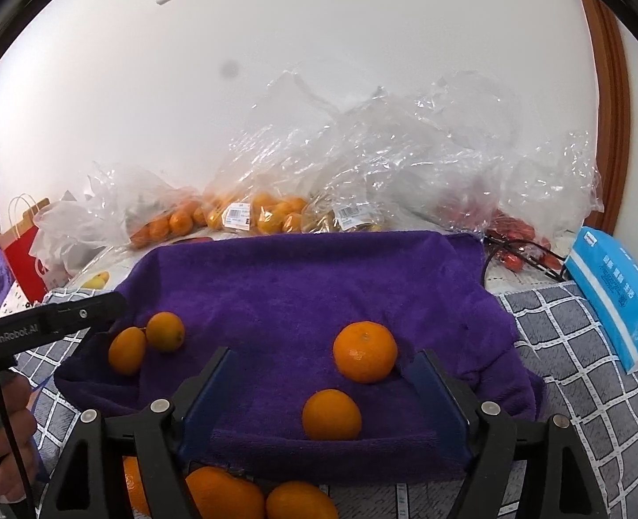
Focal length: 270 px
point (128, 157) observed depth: 445 millimetres
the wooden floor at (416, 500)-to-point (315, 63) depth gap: no wooden floor visible
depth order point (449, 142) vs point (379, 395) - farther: point (449, 142)
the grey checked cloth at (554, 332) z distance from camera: 164 millimetres
